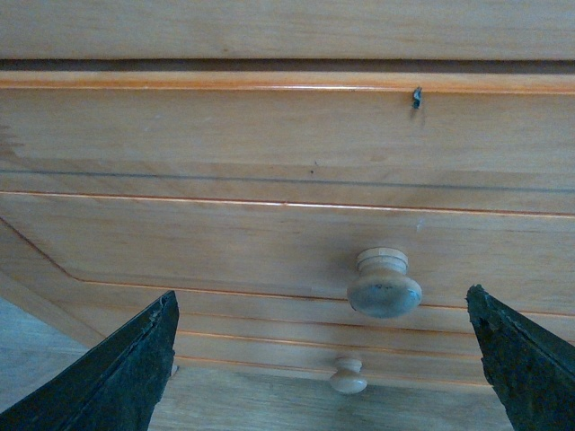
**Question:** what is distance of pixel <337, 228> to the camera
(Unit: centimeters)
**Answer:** approximately 12.2 centimetres

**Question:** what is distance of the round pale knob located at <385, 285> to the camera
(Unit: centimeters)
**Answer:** approximately 12.0 centimetres

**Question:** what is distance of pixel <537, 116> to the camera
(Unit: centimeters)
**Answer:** approximately 8.1 centimetres

